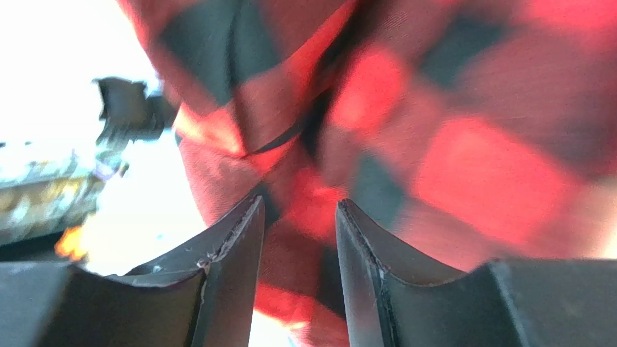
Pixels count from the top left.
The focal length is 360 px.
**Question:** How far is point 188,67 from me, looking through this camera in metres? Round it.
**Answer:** The camera is separated from point 188,67 by 0.18 metres.

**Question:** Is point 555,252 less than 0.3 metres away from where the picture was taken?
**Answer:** Yes

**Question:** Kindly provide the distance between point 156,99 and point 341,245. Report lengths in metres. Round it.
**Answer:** In the real scene, point 156,99 and point 341,245 are separated by 0.43 metres, point to point.

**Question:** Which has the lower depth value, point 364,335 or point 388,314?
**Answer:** In the comparison between point 364,335 and point 388,314, the closer to the camera is point 388,314.

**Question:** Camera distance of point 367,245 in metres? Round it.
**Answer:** Looking through the camera, point 367,245 is about 0.09 metres away.

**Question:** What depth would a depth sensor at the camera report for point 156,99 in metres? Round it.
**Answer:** Point 156,99 appears at a camera distance of 0.47 metres.

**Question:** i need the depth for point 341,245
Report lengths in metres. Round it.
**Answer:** The range from the camera to point 341,245 is 0.13 metres.

